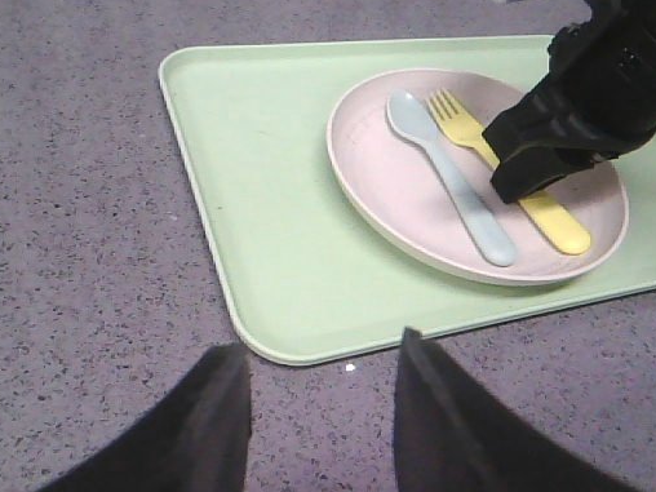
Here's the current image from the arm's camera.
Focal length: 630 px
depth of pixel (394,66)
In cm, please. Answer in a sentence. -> In this image, the depth of pixel (394,66) is roughly 51.2 centimetres.
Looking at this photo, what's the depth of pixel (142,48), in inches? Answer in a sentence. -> The z-distance from the camera to pixel (142,48) is 18.5 inches.
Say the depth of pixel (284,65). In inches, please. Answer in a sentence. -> From the viewpoint of this photo, pixel (284,65) is 19.1 inches away.
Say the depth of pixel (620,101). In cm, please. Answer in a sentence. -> Pixel (620,101) has a depth from the camera of 32.2 centimetres.
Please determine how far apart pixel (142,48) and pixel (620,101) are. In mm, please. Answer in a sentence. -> The straight-line distance between pixel (142,48) and pixel (620,101) is 330 millimetres.
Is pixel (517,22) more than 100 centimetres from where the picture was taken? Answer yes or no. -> no
